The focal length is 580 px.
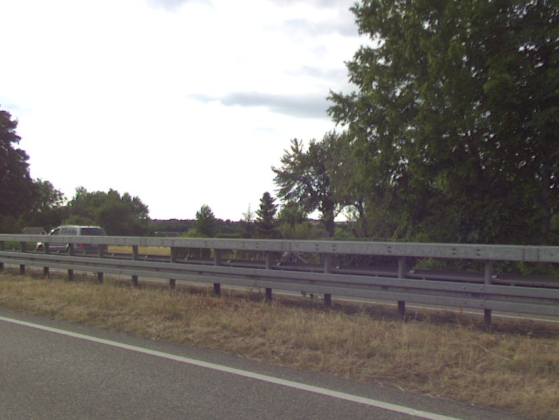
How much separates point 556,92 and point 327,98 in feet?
28.7

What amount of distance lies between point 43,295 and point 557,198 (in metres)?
15.3

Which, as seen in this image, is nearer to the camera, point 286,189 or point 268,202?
point 268,202

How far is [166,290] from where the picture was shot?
1202 cm

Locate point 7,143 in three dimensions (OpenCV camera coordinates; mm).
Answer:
(-23254, -5522, 49422)

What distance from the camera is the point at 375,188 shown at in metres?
22.6

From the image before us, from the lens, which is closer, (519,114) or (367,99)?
(519,114)

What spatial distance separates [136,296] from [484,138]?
12.1 meters

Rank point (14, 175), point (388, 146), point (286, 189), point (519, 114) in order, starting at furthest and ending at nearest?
point (286, 189) → point (14, 175) → point (388, 146) → point (519, 114)

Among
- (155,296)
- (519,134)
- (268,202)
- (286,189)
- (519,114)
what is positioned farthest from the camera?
(286,189)

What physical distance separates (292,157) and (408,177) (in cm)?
5158

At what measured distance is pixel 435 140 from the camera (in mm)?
19080

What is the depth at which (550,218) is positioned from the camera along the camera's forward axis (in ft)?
61.7

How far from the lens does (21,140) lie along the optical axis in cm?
5216

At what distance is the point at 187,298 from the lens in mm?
10667

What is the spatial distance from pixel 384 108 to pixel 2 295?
14140 millimetres

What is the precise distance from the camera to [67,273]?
1464 cm

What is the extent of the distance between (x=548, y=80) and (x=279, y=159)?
191 ft

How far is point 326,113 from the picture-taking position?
23.1m

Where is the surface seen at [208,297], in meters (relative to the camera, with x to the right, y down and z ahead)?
(-1.21, 1.46, 9.86)

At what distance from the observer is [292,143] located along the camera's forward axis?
74745 mm

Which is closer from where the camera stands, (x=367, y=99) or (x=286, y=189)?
(x=367, y=99)

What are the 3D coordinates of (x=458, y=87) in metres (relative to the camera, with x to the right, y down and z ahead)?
(5.49, -3.63, 17.86)
